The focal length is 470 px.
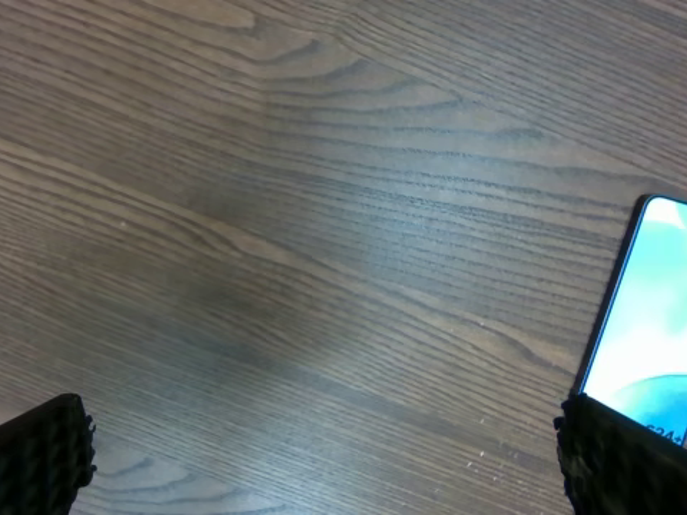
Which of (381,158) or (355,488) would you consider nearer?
(381,158)

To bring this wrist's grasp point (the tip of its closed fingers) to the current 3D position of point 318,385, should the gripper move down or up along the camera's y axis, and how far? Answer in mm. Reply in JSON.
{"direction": "down", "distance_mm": 48}

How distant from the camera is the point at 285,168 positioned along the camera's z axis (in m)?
0.28

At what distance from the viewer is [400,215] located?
290 mm

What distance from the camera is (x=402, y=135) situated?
28.5 centimetres

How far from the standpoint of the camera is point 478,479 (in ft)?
1.03

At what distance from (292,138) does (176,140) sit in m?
0.07

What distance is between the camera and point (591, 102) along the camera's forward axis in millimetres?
292

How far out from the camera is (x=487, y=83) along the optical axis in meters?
0.29

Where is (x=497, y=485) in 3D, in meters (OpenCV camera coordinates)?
(0.102, 0.152, 0.315)

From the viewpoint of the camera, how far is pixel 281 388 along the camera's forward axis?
297 mm

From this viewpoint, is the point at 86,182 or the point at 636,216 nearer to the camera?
the point at 86,182

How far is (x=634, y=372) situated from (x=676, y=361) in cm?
2.6

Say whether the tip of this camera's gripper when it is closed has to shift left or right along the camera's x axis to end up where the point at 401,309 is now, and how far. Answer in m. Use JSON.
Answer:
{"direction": "right", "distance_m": 0.043}

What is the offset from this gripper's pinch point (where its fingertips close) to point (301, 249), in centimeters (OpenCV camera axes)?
(-1.9, -3.9, 19.3)

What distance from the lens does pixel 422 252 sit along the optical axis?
0.29 metres

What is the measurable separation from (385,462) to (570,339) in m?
0.14

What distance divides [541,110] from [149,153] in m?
0.24

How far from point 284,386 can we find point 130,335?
0.10m

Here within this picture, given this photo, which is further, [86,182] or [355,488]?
[355,488]

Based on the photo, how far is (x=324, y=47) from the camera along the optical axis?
0.28m

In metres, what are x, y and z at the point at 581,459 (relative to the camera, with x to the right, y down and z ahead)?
(0.041, 0.035, 0.083)

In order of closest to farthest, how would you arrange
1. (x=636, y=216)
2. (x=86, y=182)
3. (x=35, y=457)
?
(x=35, y=457)
(x=86, y=182)
(x=636, y=216)

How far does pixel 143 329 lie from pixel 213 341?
0.148ft

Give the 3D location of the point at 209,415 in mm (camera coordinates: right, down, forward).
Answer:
(-87, 102, 295)

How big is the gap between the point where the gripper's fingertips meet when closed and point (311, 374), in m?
0.21

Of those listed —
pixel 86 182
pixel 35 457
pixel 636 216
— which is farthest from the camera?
pixel 636 216
